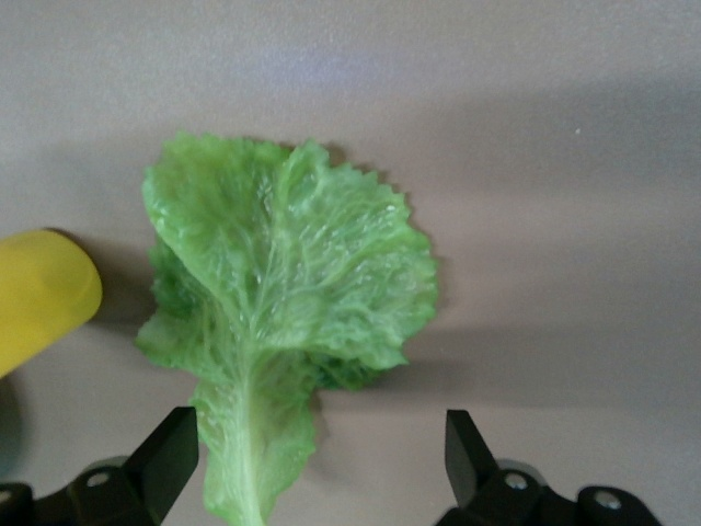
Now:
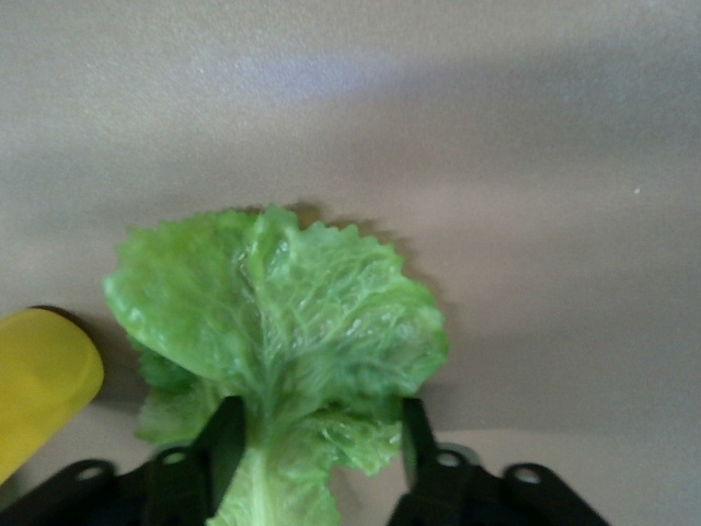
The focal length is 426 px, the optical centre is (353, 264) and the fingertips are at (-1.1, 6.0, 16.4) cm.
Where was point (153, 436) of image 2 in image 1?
[149, 347]
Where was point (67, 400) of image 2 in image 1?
[68, 310]
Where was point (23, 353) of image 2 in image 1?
[32, 261]
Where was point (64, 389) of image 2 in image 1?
[66, 299]
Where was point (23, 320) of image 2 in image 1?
[32, 236]
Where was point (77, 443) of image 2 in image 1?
[71, 356]
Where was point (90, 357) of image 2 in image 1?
[91, 278]
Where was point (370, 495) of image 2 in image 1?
[340, 423]
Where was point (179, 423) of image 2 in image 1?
[174, 342]
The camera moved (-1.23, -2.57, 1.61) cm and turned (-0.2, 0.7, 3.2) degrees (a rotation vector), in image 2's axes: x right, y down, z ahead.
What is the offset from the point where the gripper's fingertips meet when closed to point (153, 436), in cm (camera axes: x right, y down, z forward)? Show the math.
Same point in image 1: (149, 347)
Lens distortion: small
Without the rotation = (149, 347) rotated by (0.2, -0.7, -3.2) degrees = (148, 357)
Shift in y = 357 - 436 = -79 px
Pixels from centre = 357 - 264 = 93 px
Depth = (focal length * move down - pixels from centre * move ahead) / shift = (426 * (-2.57) - 93 * 1.61) / (-79) = (-1094.82 - 149.73) / (-79) = -1244.55 / (-79) = 15.8 cm
Right of the camera = (x - centre x) * depth / focal length = (153 - 353) * 15.8 / 426 = -7.4 cm
Down from the camera = (y - centre y) * depth / focal length = (436 - 264) * 15.8 / 426 = 6.4 cm
Offset = (right, down, depth) - fingertips = (-7.4, 6.4, 15.8) - (-1.1, 6.0, 16.4) = (-6.3, 0.4, -0.6) cm
If I closed now, would that point be between the fingertips? no
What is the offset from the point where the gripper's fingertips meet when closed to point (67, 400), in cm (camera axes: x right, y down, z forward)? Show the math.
Same point in image 1: (68, 310)
Lens distortion: small
Without the rotation = (68, 310) rotated by (0.2, -0.7, -3.2) degrees = (64, 325)
Shift in y = 325 - 400 = -75 px
Pixels from centre = 325 - 264 = 61 px
Depth = (focal length * move down - pixels from centre * move ahead) / shift = (426 * (-2.57) - 61 * 1.61) / (-75) = (-1094.82 - 98.21) / (-75) = -1193.03 / (-75) = 15.9 cm
Right of the camera = (x - centre x) * depth / focal length = (67 - 353) * 15.9 / 426 = -10.7 cm
Down from the camera = (y - centre y) * depth / focal length = (400 - 264) * 15.9 / 426 = 5.1 cm
Offset = (right, down, depth) - fingertips = (-10.7, 5.1, 15.9) - (-1.1, 6.0, 16.4) = (-9.6, -0.9, -0.5) cm
If I closed now, would that point be between the fingertips? no
